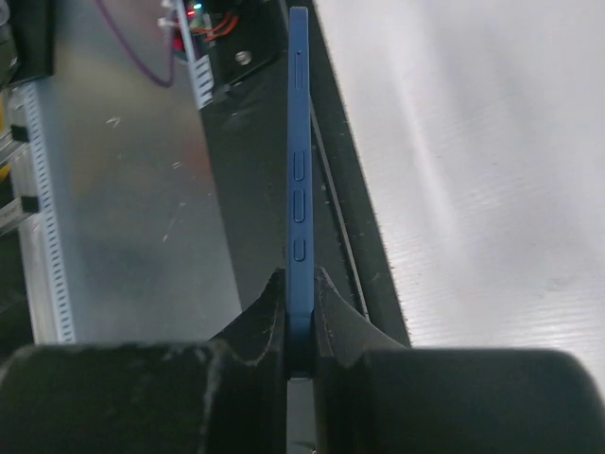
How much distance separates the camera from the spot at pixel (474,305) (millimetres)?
283 millimetres or so.
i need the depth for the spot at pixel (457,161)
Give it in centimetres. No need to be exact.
Close to 29 centimetres.
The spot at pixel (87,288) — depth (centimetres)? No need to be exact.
That's 54 centimetres.
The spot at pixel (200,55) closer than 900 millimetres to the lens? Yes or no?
Yes.
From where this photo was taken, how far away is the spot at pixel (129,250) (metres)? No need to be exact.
0.49 metres or so.
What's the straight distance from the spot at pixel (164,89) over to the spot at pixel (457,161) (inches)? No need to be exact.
About 14 inches apart.
